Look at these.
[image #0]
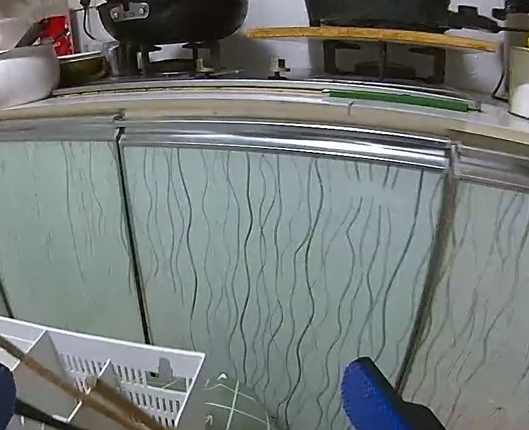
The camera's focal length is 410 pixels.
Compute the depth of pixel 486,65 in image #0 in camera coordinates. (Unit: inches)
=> 31.7 inches
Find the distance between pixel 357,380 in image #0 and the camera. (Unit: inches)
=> 4.3 inches
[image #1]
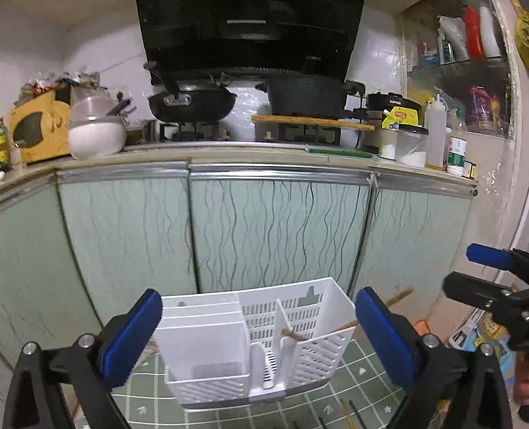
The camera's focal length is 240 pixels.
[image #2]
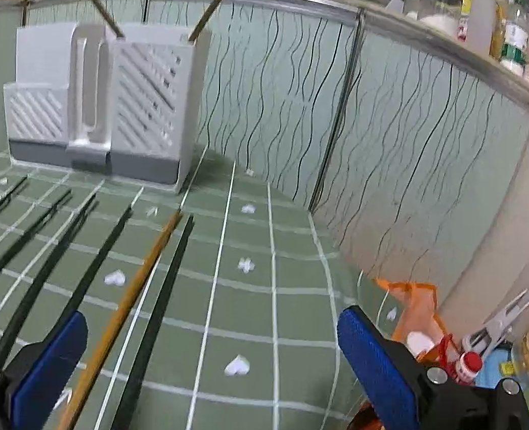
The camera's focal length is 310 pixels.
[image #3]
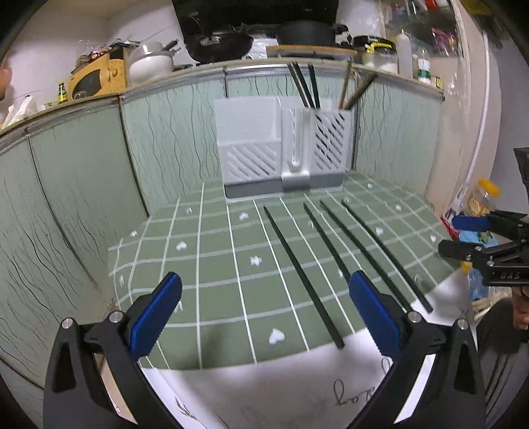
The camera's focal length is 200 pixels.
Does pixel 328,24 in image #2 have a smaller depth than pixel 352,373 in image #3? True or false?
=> False
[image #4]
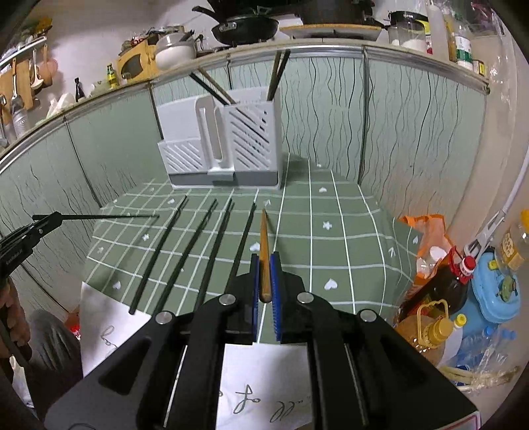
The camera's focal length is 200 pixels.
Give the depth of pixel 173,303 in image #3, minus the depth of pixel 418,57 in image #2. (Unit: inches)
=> -15.2 inches
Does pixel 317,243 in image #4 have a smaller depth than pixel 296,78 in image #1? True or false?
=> True
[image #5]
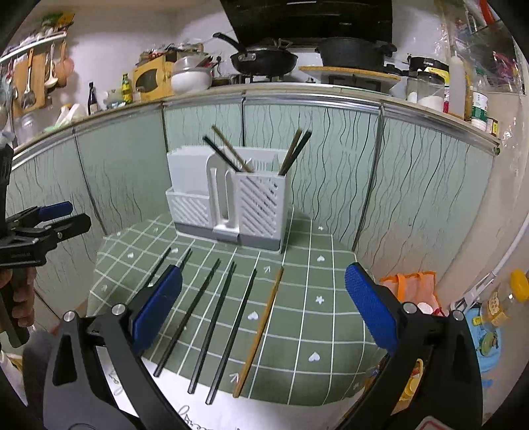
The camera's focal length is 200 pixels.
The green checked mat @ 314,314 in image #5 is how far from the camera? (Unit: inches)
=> 10.8 inches
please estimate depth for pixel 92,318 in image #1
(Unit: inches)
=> 26.2 inches
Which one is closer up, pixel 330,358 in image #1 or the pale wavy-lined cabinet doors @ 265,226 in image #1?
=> Pixel 330,358 in image #1
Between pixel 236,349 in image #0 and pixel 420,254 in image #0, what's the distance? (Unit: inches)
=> 13.1 inches
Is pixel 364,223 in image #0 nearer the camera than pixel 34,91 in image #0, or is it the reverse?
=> Pixel 364,223 in image #0
